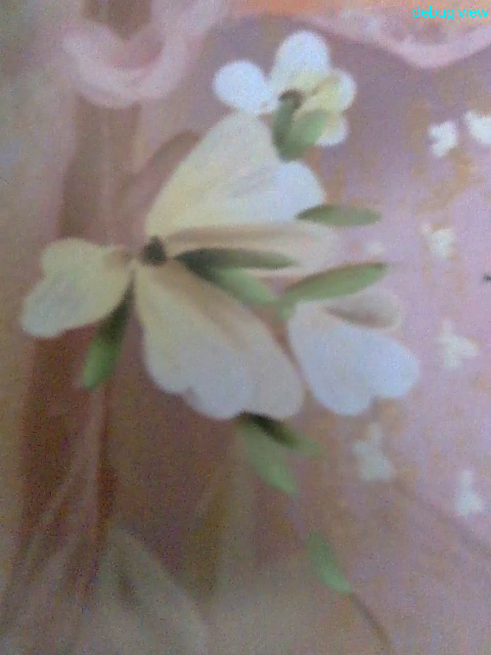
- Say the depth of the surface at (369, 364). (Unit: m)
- 0.118 meters
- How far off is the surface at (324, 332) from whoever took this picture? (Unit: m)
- 0.118 meters
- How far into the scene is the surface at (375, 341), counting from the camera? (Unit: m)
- 0.119 meters
